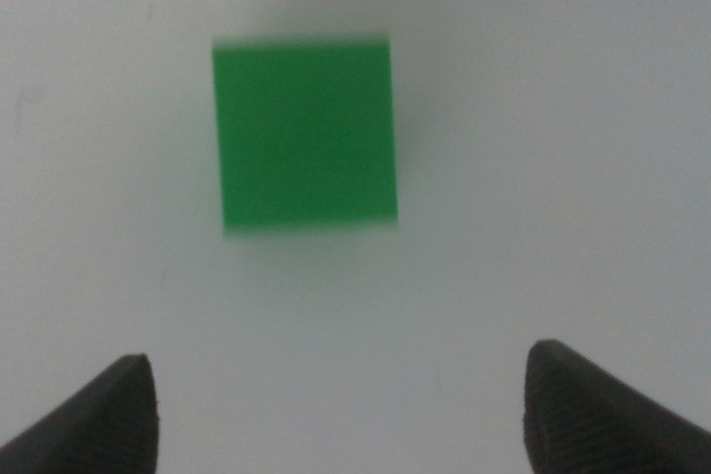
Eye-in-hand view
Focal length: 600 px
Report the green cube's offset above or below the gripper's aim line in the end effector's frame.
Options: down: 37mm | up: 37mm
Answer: up: 37mm
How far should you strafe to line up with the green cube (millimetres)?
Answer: left: 10mm
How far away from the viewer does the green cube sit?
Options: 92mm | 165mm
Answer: 165mm
